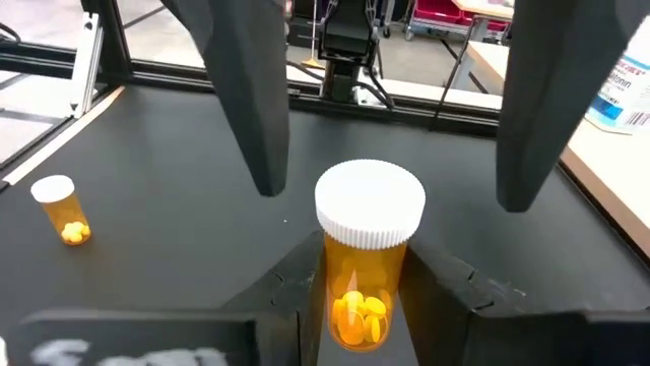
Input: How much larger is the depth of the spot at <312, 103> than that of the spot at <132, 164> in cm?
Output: 14.8
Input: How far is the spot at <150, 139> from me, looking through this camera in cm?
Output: 42.6
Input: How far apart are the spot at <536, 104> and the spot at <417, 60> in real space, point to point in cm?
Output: 359.9
